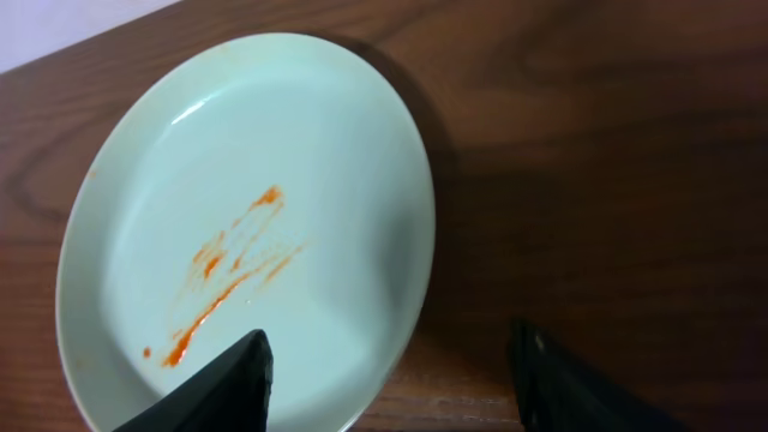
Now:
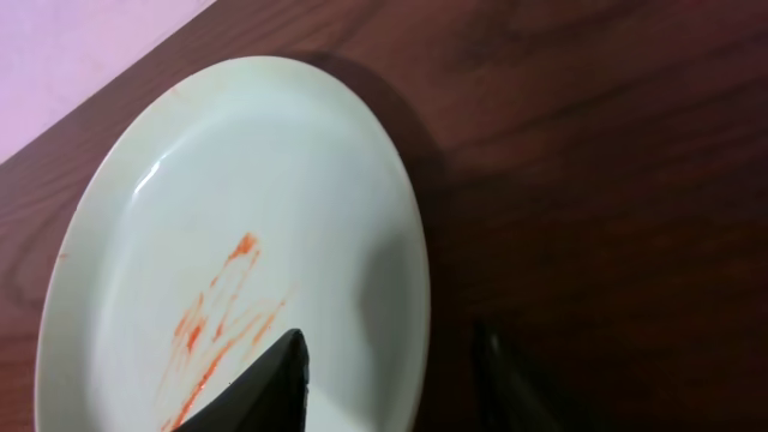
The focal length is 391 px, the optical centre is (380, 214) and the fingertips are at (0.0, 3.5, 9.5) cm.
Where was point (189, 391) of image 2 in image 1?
[202, 309]
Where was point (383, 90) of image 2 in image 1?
[414, 89]
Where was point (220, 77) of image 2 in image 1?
[267, 45]
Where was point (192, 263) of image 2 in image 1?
[216, 203]
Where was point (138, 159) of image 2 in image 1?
[174, 101]
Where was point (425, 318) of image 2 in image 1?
[425, 278]
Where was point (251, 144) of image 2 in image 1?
[286, 110]
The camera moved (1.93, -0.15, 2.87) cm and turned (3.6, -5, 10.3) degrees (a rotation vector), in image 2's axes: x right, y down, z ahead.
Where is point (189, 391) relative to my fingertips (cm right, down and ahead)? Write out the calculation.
Match in image 1: (202, 309)
Lens distortion: small
Corrected for the turn = (202, 309) rotated by (-3.6, 5, -10.3) degrees = (260, 359)
Disparity in x = 260 − 189 = 71 px
Pixels from centre = 260 − 380 = -120 px
Depth = (focal length × move right − pixels from centre × move ahead) / disparity = (391 × 1.93 − (-120) × 2.87) / 71 = (754.63 − (-344.4)) / 71 = 1099.03 / 71 = 15.5 cm
Right of the camera ≈ -7.7 cm
Down from the camera ≈ 7.1 cm
From the fingertips = (right, down, depth) − fingertips = (-7.7, 7.1, 15.5) − (0.0, 3.5, 9.5) = (-7.7, 3.6, 6.0) cm
Would the fingertips close on that exact spot? no
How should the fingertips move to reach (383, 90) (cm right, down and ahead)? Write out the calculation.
Match in image 1: (414, 89)
Lens distortion: small
Corrected for the turn = (414, 89) rotated by (-3.6, 5, -10.3) degrees = (427, 107)
Disparity in x = 427 − 383 = 44 px
Pixels from centre = 427 − 380 = 47 px
Depth = (focal length × move right − pixels from centre × move ahead) / disparity = (391 × 1.93 − 47 × 2.87) / 44 = (754.63 − 134.89) / 44 = 619.74 / 44 = 14.1 cm
Right of the camera = (x − centre x) × depth / focal length = (383 − 380) × 14.1 / 391 = 0.1 cm
Down from the camera = (y − centre y) × depth / focal length = (90 − 214) × 14.1 / 391 = -4.5 cm
From the fingertips = (right, down, depth) − fingertips = (0.1, -4.5, 14.1) − (0.0, 3.5, 9.5) = (0.1, -8.0, 4.6) cm
Would the fingertips close on that exact spot? no
